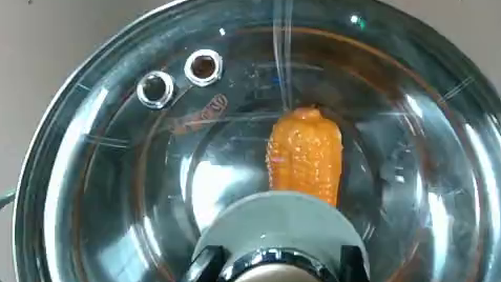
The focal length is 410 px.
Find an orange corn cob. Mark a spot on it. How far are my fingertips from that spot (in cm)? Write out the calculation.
Where the fingertips would meet: at (282, 265), depth: about 15.6 cm
Orange corn cob: at (306, 156), depth: about 24.4 cm
Ahead = object depth - fingertip depth = 24.4 - 15.6 = 8.8 cm
Right of the fingertips: about 0.9 cm
Down from the fingertips: about -3.7 cm
Distance = sqrt(ahead^2 + right^2 + down^2) = sqrt(8.8^2 + 0.9^2 + (-3.7)^2) = 9.6 cm
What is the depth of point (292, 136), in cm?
24.5
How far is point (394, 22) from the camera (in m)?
0.206
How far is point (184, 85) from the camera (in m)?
0.228
